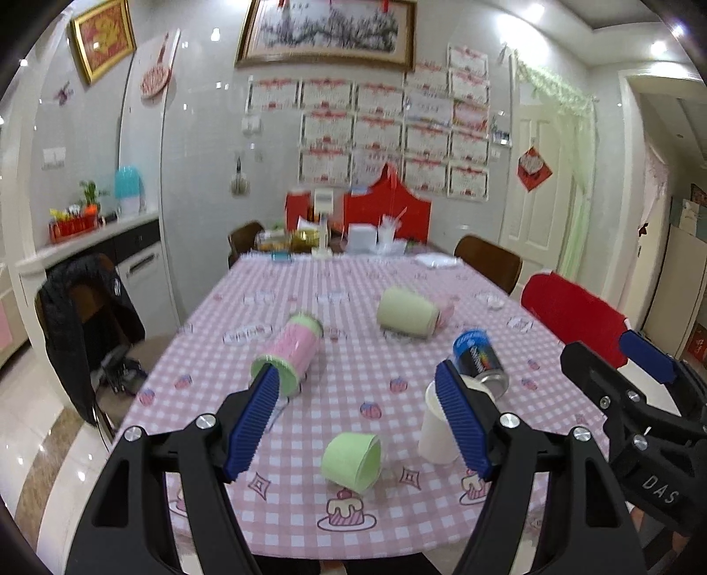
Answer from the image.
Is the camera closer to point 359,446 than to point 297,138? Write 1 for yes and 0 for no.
1

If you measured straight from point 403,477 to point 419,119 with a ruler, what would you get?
Around 152.1 cm.

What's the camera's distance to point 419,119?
Estimated at 121.1 cm.

